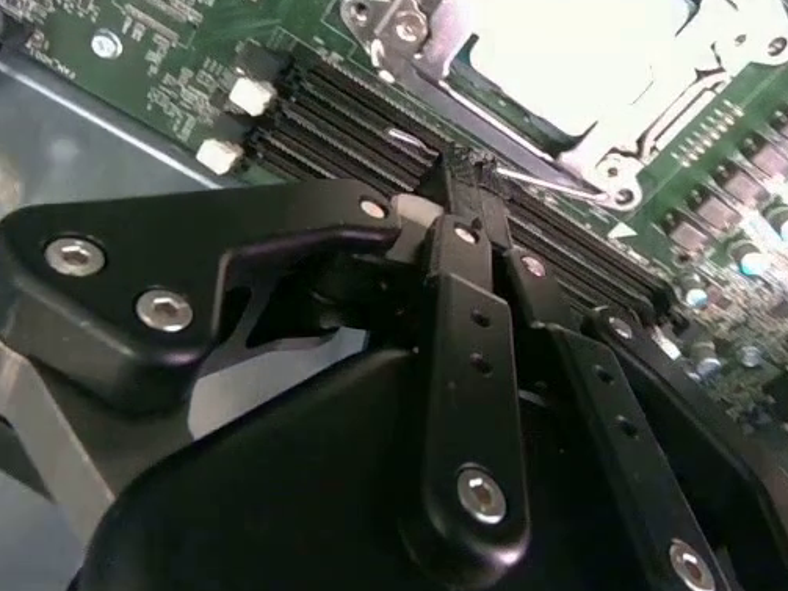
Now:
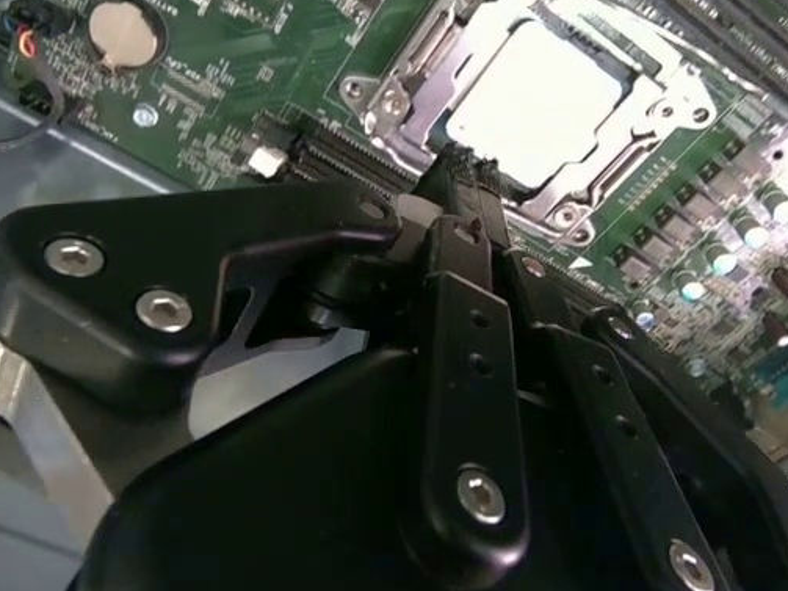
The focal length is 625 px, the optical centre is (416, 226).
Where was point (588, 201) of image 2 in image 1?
[637, 154]
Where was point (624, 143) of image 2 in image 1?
[685, 81]
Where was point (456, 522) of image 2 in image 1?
on the gripper
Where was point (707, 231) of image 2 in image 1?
[773, 192]
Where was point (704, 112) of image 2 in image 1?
[782, 42]
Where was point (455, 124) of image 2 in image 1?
[481, 55]
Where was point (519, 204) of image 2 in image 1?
[555, 157]
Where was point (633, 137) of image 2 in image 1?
[697, 73]
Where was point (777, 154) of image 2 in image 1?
out of view
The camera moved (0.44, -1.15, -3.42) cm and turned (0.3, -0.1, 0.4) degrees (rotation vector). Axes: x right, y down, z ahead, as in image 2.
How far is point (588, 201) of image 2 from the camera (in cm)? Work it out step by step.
Same point in image 1: (637, 154)
Lens distortion: small
Without the rotation = (637, 154) rotated by (-0.3, 0.1, -0.4) degrees = (638, 156)
Disparity in x = 638 - 588 = 50 px
Pixels from centre = 638 - 416 = 222 px
Depth = (focal length * move right - pixels from centre * move ahead) / disparity = (625 * 0.44 - 222 * (-3.42)) / 50 = (275 - (-759.24)) / 50 = 1034.24 / 50 = 20.7 cm
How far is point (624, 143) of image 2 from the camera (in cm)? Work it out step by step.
Same point in image 1: (685, 81)
Lens distortion: small
Without the rotation = (685, 81) rotated by (-0.3, 0.1, -0.4) degrees = (685, 82)
Disparity in x = 685 - 624 = 61 px
Pixels from centre = 685 - 416 = 269 px
Depth = (focal length * move right - pixels from centre * move ahead) / disparity = (625 * 0.44 - 269 * (-3.42)) / 61 = (275 - (-919.98)) / 61 = 1194.98 / 61 = 19.6 cm
